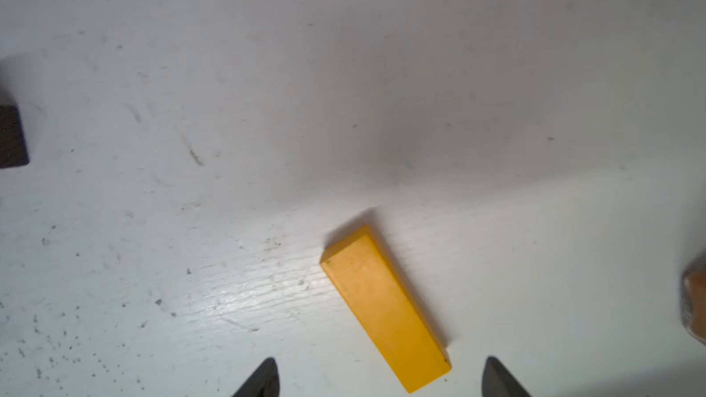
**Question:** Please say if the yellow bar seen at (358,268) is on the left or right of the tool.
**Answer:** Left, judging by the image.

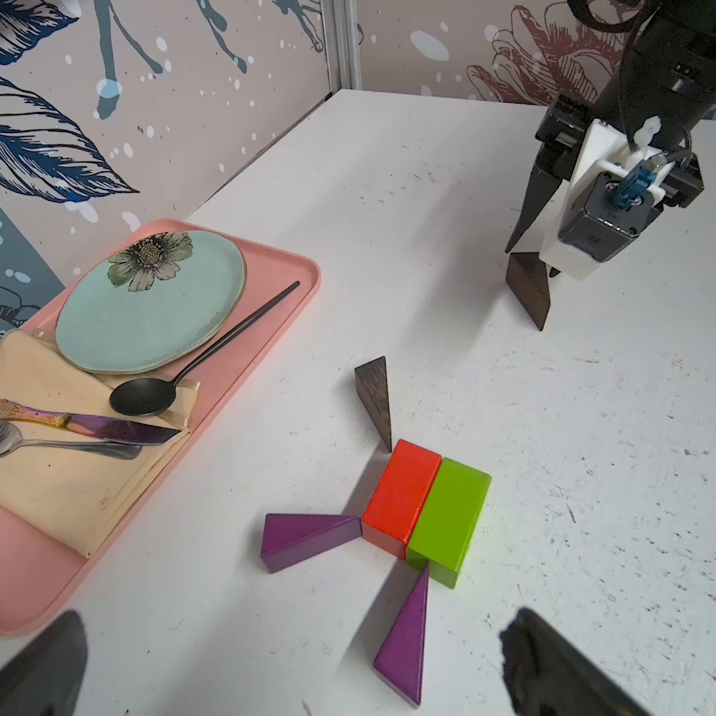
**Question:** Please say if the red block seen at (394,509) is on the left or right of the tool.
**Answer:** Right, judging by the image.

